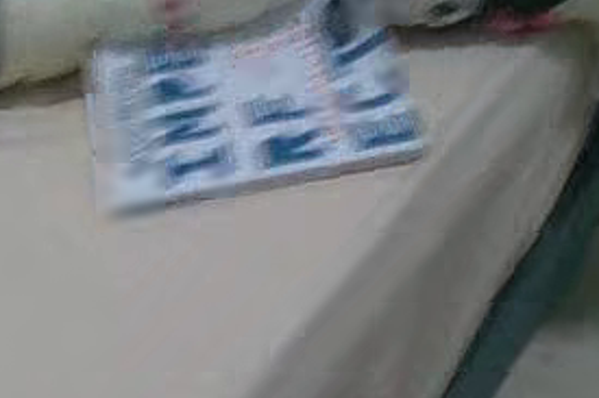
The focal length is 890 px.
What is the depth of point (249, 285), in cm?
45.8
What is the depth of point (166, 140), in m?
0.525
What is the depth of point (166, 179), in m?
0.504
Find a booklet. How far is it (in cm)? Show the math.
Position in the image: (247, 103)
Edge pixels: (90, 126), (404, 67)
Apparent size = √((404 - 90)² + (126 - 67)²) = 319 px
Real size ≈ 20.1 cm
Depth = focal length × real size / apparent size = 890 × 20.1 / 319 = 56.1 cm
